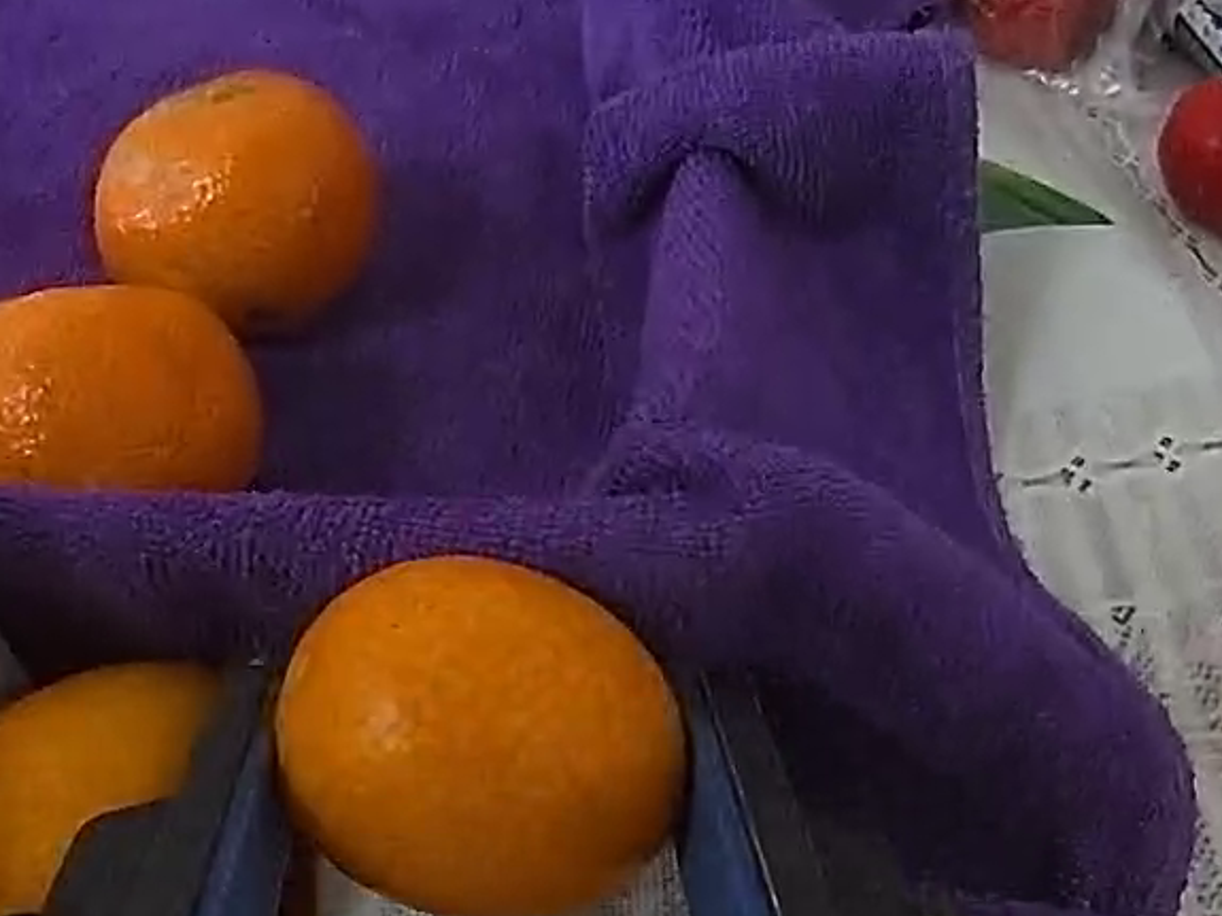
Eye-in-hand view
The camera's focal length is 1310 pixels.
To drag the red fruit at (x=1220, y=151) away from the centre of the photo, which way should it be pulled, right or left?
right
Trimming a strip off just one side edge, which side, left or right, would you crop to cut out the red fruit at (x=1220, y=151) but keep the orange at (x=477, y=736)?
right
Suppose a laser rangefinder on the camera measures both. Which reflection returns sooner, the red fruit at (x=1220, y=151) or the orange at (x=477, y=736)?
the orange
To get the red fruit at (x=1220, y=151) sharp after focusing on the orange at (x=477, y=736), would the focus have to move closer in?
no
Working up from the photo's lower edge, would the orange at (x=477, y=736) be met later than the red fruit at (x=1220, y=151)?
no
